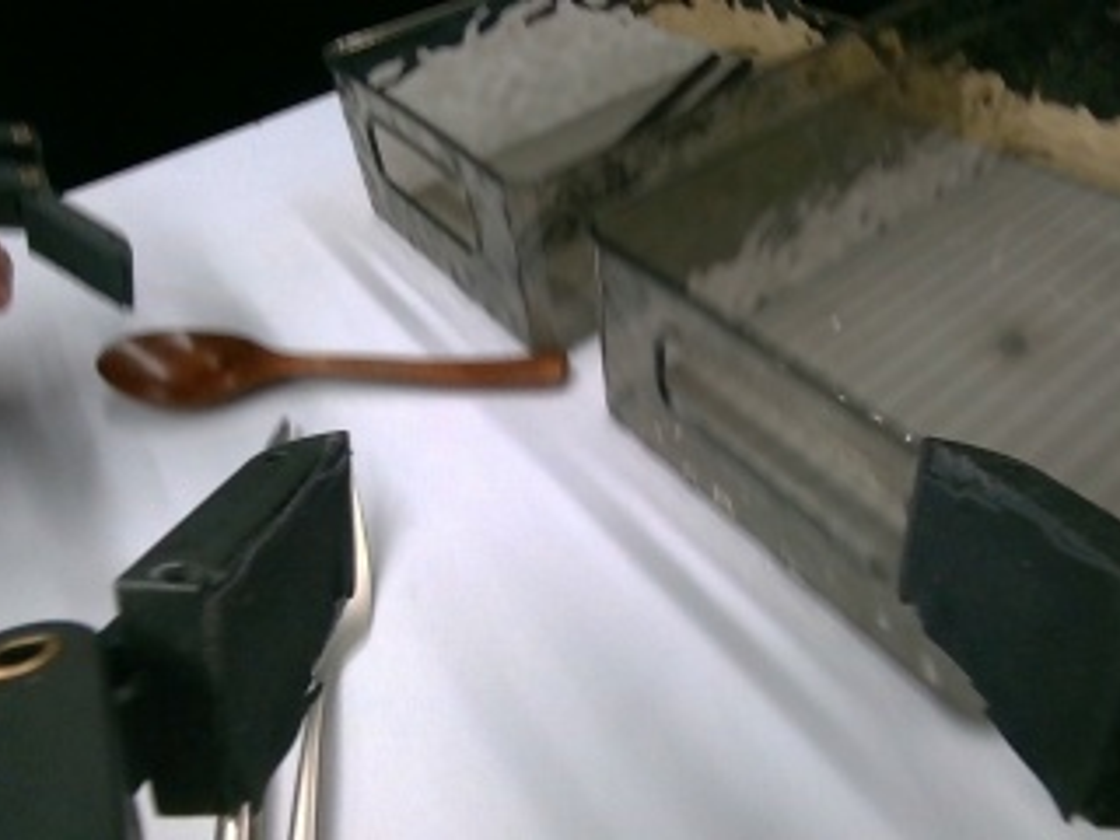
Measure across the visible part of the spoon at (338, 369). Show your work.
Actual size ~ 18.0 cm
Endpoints: (99, 369), (568, 369)
Size in pixels = 568 - 99 = 469 px
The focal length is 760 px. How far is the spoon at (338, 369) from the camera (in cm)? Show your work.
Distance = focal length * actual size / size in pixels = 760 * 18.0 / 469 = 29.2 cm
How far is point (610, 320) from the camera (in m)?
0.229
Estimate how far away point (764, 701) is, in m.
0.192
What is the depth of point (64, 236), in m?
0.242
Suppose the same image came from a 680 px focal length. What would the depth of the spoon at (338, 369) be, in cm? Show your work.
Distance = focal length * actual size / size in pixels = 680 * 18.0 / 469 = 26.1 cm
